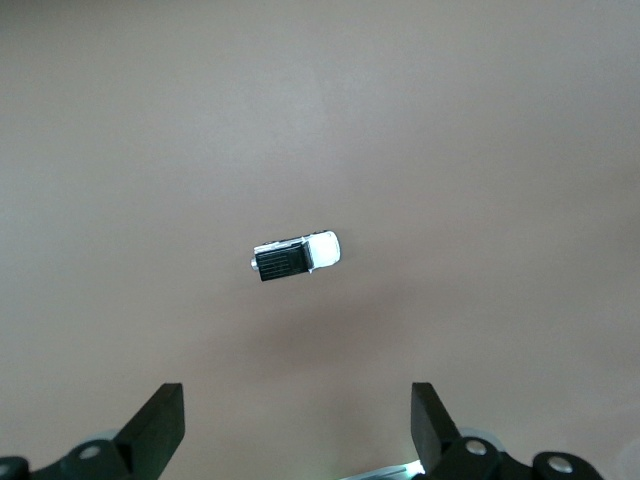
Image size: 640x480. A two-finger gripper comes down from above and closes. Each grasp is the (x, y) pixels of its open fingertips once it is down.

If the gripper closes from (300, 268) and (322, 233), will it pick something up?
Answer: No

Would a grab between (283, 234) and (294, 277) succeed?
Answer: Yes

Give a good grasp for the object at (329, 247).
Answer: [[291, 232], [301, 275]]

